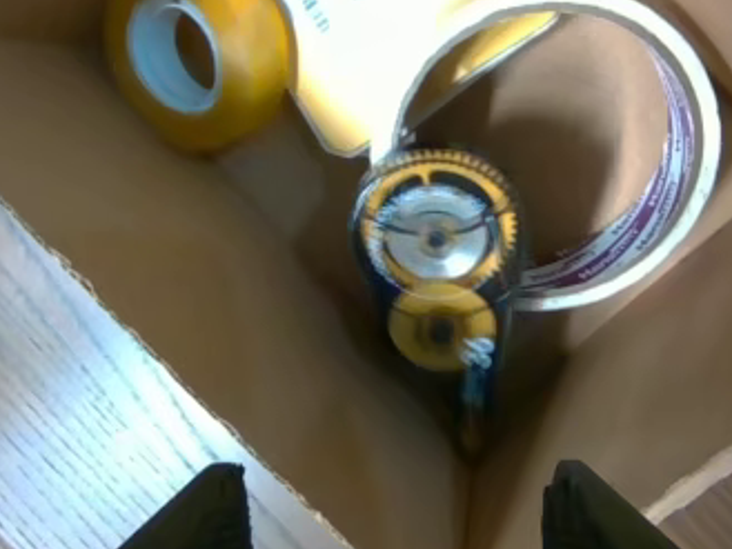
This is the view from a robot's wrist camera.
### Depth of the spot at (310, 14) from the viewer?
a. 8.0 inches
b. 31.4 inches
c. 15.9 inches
a. 8.0 inches

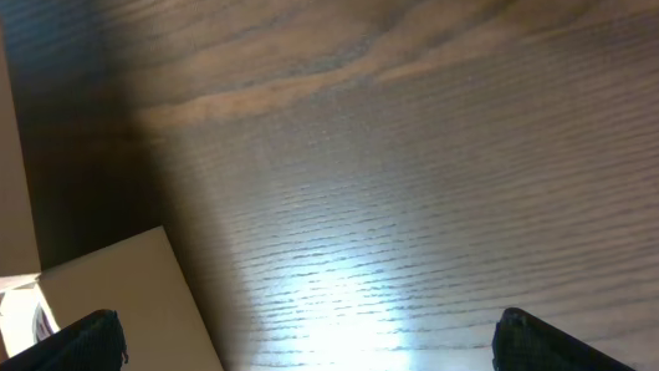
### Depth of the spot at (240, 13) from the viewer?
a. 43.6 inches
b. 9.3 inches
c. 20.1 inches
b. 9.3 inches

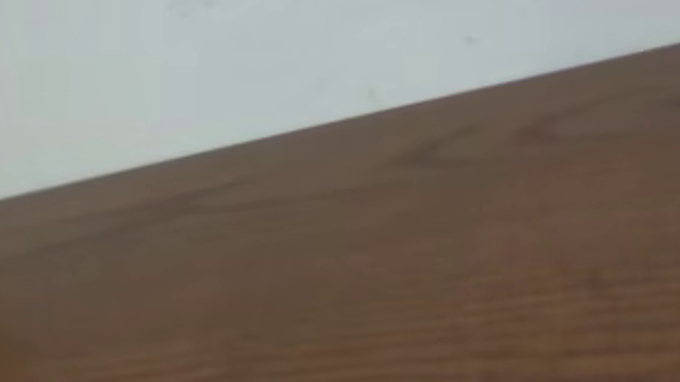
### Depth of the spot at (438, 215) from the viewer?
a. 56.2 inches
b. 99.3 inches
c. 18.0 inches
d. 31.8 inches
c. 18.0 inches

